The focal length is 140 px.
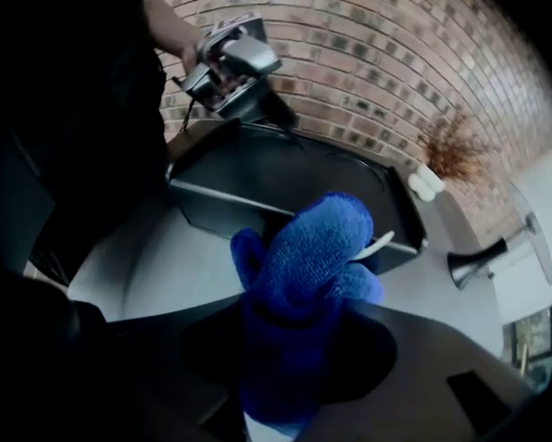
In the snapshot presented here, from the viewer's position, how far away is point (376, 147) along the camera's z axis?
0.47m

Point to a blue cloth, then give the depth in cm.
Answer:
[311,249], 6.9 cm

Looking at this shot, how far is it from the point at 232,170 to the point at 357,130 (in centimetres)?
56.8

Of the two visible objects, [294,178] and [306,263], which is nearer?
[306,263]

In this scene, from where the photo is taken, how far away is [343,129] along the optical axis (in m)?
0.45

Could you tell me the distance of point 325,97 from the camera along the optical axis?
0.38 m

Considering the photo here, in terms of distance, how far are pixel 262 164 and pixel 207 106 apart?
0.17 m

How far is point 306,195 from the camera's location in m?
0.11

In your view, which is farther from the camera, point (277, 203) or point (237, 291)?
point (237, 291)

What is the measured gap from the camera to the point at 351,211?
0.07 meters

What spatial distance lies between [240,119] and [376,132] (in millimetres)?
548

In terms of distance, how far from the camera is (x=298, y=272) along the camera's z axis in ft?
0.22

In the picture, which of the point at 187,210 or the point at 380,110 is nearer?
the point at 187,210

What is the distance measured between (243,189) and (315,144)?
0.424 feet

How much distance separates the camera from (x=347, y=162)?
6.08 inches

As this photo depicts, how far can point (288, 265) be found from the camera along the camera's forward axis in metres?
0.07

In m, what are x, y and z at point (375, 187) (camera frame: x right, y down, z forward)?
(0.111, -0.038, 0.133)

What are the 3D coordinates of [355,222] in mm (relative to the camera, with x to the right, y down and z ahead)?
(45, 1, 72)
